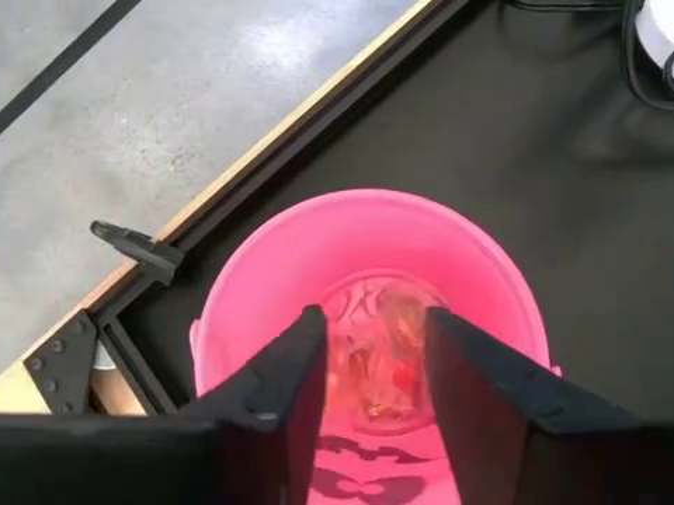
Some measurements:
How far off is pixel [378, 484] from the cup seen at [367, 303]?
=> 0.11 m or so.
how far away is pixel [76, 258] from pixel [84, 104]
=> Looks like 0.49 m.
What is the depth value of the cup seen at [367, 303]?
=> It's about 0.29 m away.
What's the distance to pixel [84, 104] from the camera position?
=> Its depth is about 1.39 m.
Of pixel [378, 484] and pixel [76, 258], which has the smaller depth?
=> Pixel [378, 484], I think.
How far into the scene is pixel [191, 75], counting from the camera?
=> I'd say 1.33 m.
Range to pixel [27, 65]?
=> Approximately 1.48 m.
